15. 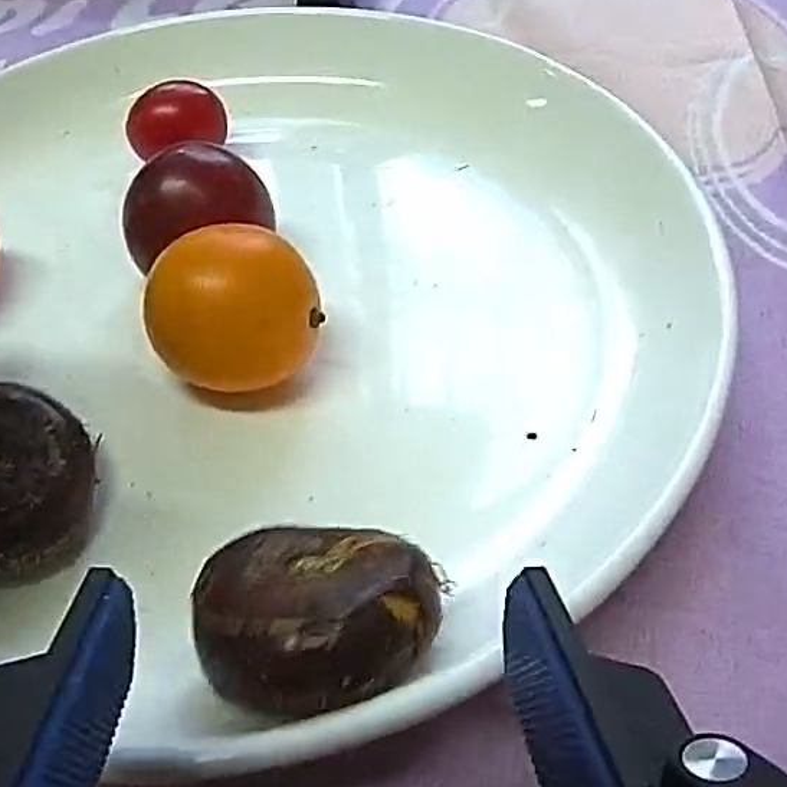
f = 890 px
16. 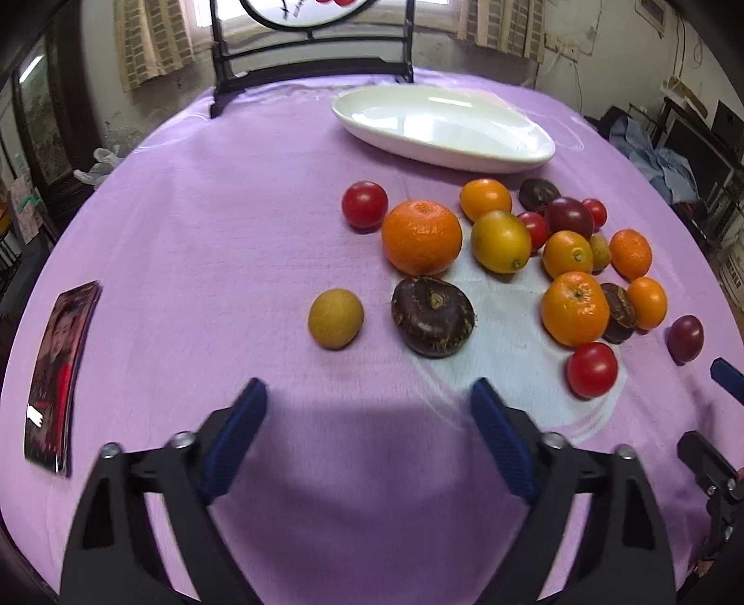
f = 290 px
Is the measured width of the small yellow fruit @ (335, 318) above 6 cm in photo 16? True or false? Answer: false
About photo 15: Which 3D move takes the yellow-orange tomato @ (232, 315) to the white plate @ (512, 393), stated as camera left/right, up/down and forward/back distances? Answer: right by 6.3 cm / down by 1.7 cm / forward by 0.9 cm
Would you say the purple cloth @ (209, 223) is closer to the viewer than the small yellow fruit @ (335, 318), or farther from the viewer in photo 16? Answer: farther
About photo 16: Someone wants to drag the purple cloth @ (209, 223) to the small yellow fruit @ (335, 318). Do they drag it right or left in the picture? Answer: right
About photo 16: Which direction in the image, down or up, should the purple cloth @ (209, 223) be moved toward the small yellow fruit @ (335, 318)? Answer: down
